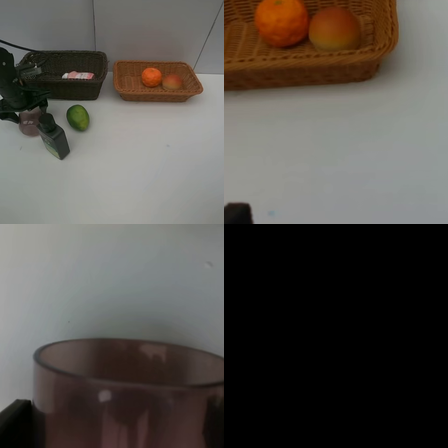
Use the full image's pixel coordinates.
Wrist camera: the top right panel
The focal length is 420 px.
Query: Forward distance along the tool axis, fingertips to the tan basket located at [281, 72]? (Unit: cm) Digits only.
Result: 39.6
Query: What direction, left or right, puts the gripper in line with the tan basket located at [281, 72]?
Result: left
